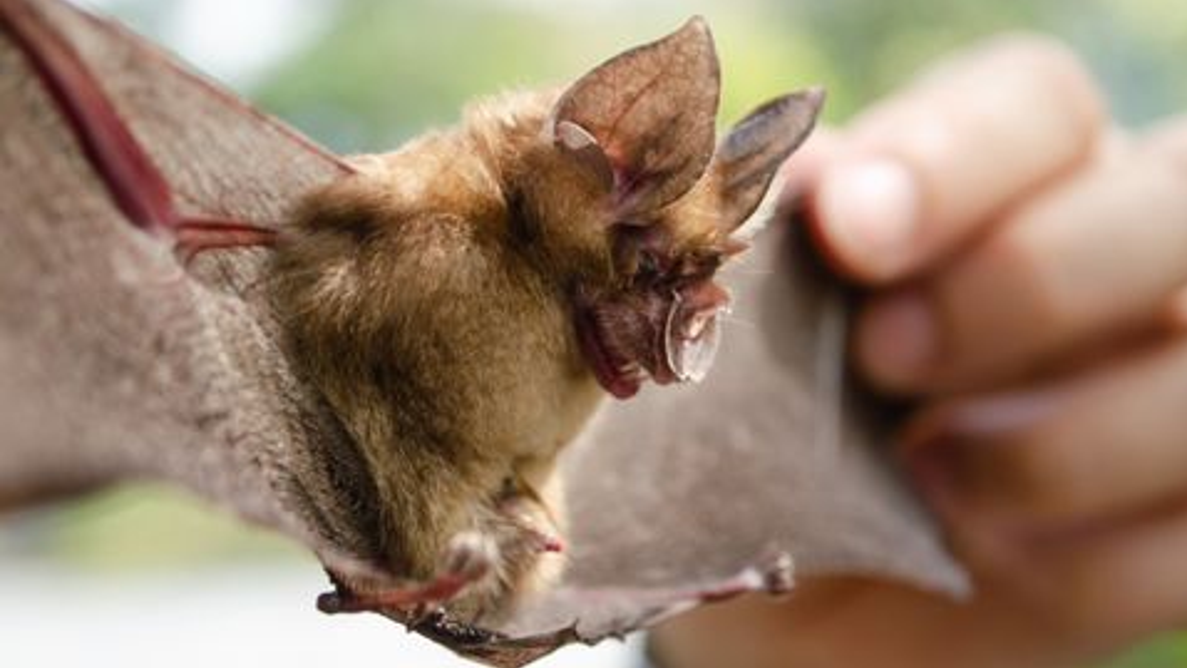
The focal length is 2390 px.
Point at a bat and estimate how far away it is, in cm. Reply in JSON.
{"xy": [522, 299], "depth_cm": 22.4}
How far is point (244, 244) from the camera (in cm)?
23.6
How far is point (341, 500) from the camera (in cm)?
22.4
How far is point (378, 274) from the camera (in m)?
0.23
